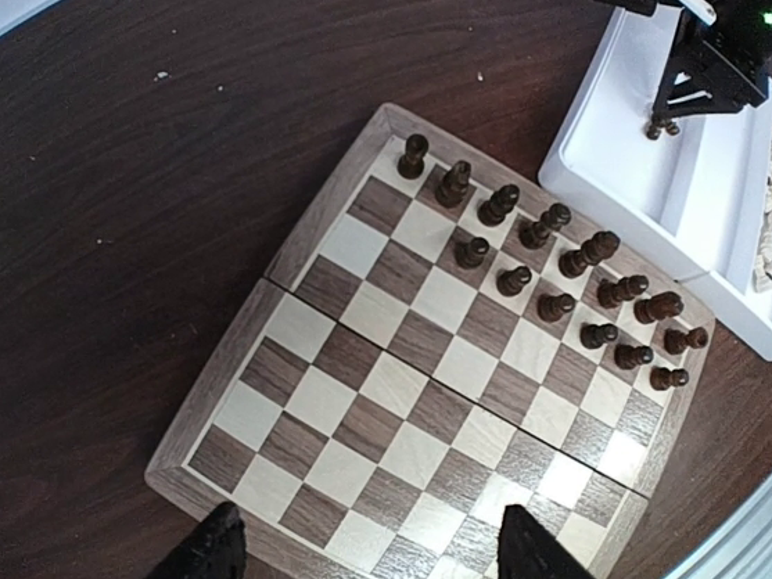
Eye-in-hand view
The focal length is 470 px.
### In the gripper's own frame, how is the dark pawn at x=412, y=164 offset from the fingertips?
23 mm right / 42 mm up / 216 mm forward

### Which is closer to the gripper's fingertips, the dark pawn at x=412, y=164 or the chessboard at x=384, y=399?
chessboard

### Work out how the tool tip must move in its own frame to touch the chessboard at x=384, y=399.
6 mm right / 76 mm down / 145 mm forward

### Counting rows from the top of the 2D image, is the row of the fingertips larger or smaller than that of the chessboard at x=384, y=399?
larger

